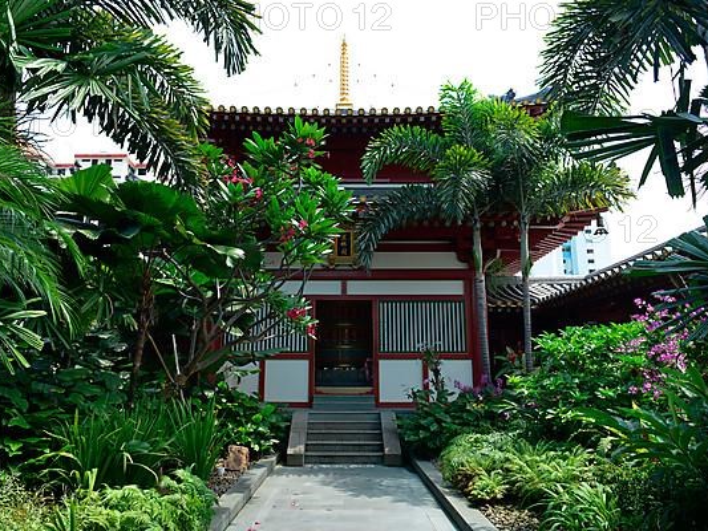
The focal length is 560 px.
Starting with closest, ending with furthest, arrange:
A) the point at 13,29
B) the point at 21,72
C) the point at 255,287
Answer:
the point at 13,29 < the point at 21,72 < the point at 255,287

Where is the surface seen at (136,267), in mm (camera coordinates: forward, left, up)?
(4844, 1914, -17)

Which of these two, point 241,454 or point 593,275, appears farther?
point 593,275

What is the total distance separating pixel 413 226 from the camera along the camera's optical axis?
9.77 meters

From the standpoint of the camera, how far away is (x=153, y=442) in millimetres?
4391

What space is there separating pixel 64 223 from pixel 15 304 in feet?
2.55

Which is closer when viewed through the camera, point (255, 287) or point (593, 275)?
point (255, 287)

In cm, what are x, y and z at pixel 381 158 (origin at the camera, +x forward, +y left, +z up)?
(854, -42, 164)

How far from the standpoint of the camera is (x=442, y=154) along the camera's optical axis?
8.58 meters

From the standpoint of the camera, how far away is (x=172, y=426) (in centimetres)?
507

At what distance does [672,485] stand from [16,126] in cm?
518

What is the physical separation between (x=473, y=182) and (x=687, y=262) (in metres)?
4.69

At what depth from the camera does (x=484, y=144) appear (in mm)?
8694

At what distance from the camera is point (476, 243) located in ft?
29.7

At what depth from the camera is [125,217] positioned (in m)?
4.33

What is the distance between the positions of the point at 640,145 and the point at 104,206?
3.68 metres

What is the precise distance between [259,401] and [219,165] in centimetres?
454

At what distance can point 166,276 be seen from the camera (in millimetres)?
6152

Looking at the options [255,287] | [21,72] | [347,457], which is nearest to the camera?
[21,72]

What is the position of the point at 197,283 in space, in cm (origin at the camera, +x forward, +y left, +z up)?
(641, 182, -21)

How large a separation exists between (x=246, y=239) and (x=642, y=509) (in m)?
4.43

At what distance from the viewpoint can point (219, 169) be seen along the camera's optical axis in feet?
20.6

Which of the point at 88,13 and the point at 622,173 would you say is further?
the point at 622,173
